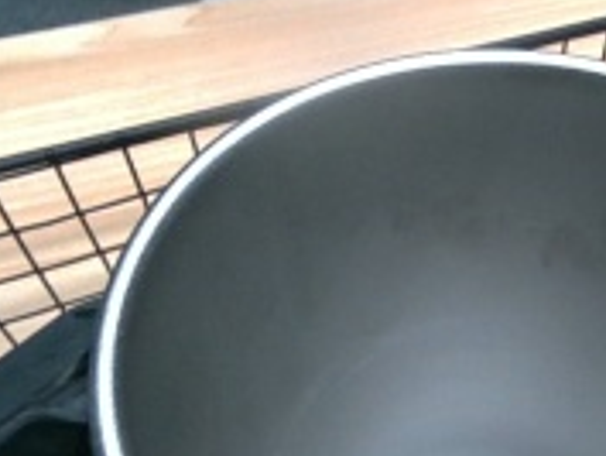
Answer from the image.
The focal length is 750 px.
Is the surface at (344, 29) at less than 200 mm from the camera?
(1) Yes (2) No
2
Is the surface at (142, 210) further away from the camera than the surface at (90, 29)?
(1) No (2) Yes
1
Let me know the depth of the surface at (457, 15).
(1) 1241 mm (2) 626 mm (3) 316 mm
3
